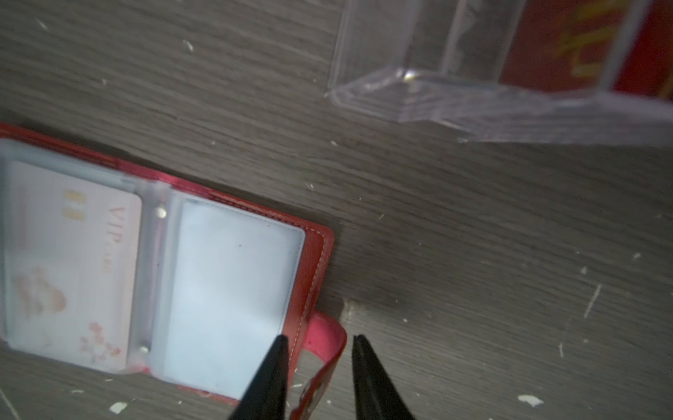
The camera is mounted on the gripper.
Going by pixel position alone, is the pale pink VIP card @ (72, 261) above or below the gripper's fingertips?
above
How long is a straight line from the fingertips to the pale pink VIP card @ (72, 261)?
approx 11.9 cm
